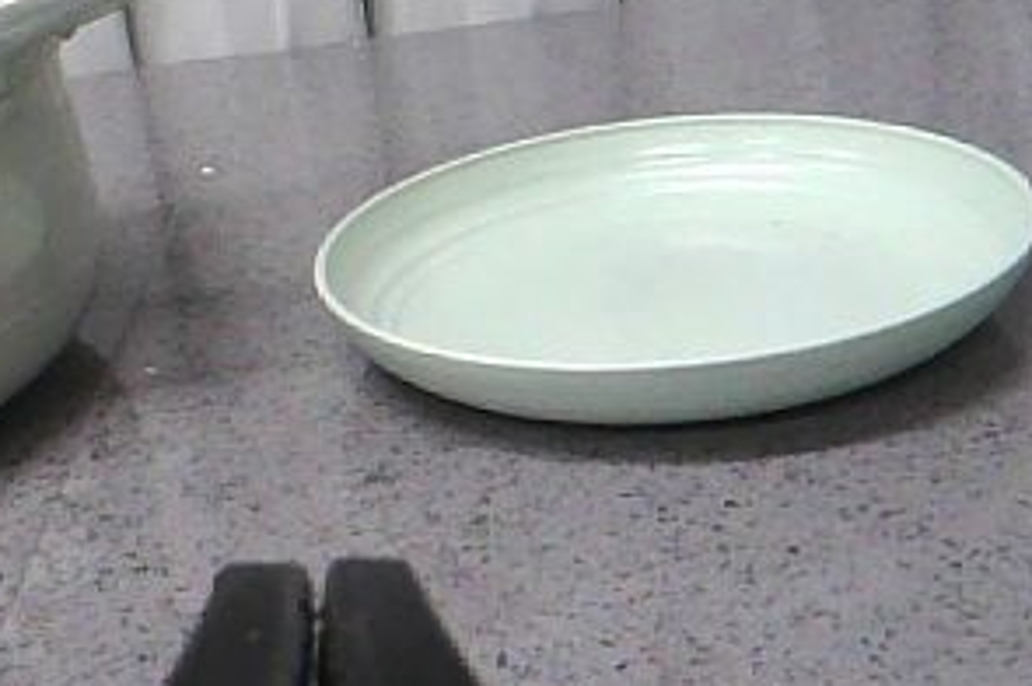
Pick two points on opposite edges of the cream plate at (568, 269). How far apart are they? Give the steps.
True span ≈ 18.8 cm
Endpoints: (316, 269), (1019, 269)
Span in pixels = 1019 - 316 = 703 px
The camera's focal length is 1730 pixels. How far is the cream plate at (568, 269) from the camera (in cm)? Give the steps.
Depth = focal length · true span / span in pixels = 1730 · 18.8 / 703 = 46.3 cm
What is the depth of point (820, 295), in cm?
48.3
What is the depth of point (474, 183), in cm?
56.6
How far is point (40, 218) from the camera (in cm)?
47.7
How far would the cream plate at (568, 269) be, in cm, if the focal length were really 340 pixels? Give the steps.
Depth = focal length · true span / span in pixels = 340 · 18.8 / 703 = 9.1 cm
